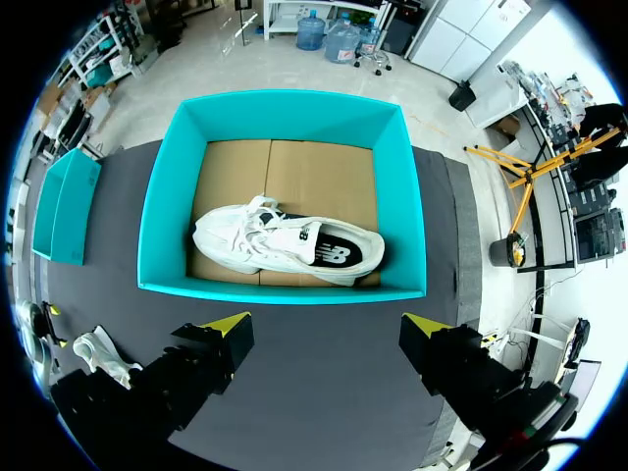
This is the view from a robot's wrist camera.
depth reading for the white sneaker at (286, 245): 24.5 cm
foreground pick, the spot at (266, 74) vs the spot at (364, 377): the spot at (364, 377)
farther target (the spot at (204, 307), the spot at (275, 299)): the spot at (204, 307)
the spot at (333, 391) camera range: 32.2 cm
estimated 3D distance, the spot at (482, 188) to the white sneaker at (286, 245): 192.3 cm
